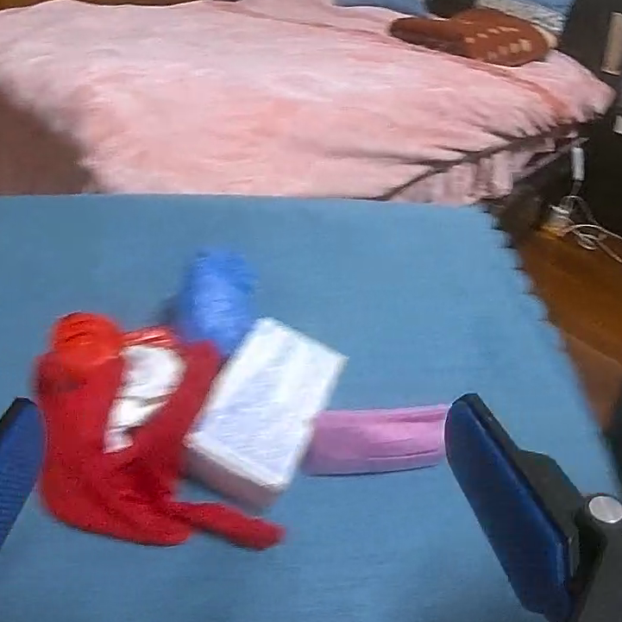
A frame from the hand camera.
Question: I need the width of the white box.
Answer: 2.2 inches

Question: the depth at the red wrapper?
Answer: 8.9 inches

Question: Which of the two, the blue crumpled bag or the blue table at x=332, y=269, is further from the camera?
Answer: the blue table

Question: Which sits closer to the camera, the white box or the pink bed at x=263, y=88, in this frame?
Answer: the white box

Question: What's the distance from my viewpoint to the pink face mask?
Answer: 9.9 inches

